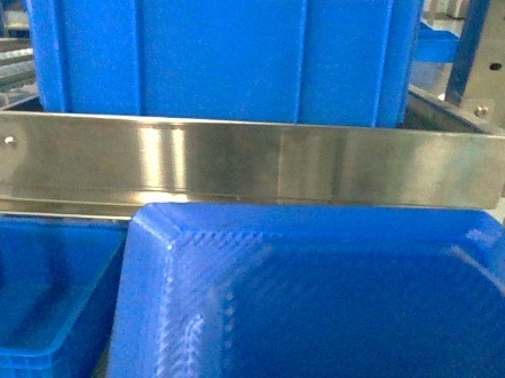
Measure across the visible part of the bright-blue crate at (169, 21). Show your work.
True size ~ 30.7 cm
Edges: (31, 21), (417, 21)
Size in pixels = 417 - 31 = 386 px
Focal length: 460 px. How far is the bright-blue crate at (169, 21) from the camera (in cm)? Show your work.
Depth = focal length * true size / size in pixels = 460 * 30.7 / 386 = 36.6 cm
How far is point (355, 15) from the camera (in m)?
0.357
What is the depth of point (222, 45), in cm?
37.1
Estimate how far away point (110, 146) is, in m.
0.392
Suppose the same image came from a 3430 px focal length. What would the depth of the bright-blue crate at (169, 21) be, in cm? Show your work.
Depth = focal length * true size / size in pixels = 3430 * 30.7 / 386 = 272.8 cm
